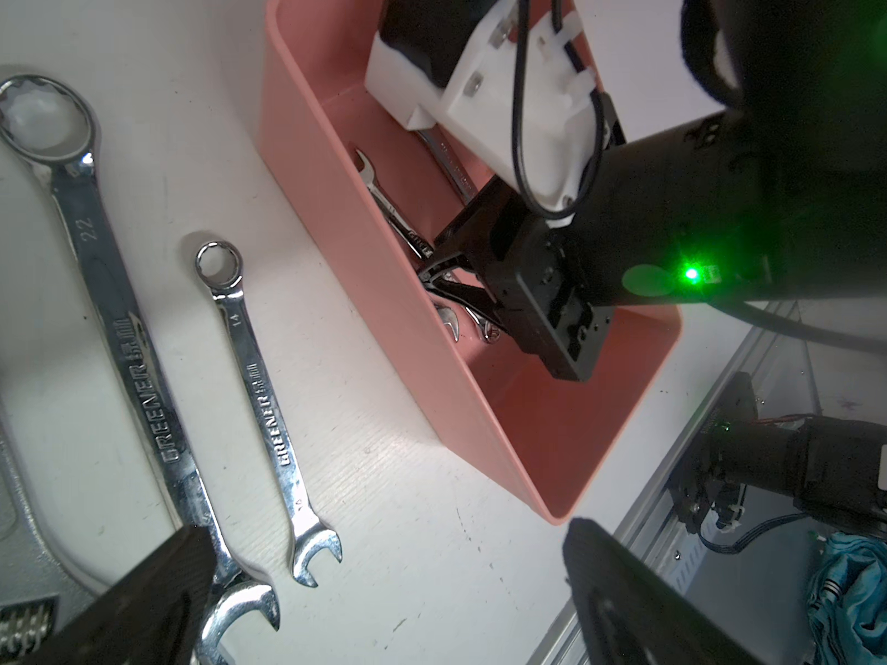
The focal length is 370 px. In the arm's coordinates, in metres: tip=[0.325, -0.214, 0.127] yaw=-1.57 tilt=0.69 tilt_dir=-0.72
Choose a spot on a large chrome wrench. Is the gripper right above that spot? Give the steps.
Large chrome wrench: at (240, 592)
Where the gripper would land: (289, 437)
Offset right in the image ≈ -0.023 m
Offset up in the image ≈ -0.068 m
Image right, in the arm's axes = (cos(yaw), sin(yaw)) = (cos(-1.57), sin(-1.57)) = (0.001, -1.000)
Image up, in the arm's axes = (-sin(yaw), cos(yaw)) = (1.000, 0.001)
Move = offset right × image right + offset up × image up = -0.023 × (0.001, -1.000) + (-0.068) × (1.000, 0.001) = (-0.068, 0.023) m
Goal = tip + move = (0.325, -0.214) + (-0.068, 0.023) = (0.257, -0.191) m
Length of the move = √((-0.068)² + 0.023²) = 0.072 m
Lined up (within 0.02 m)? 0.072 ≥ 0.02, so no
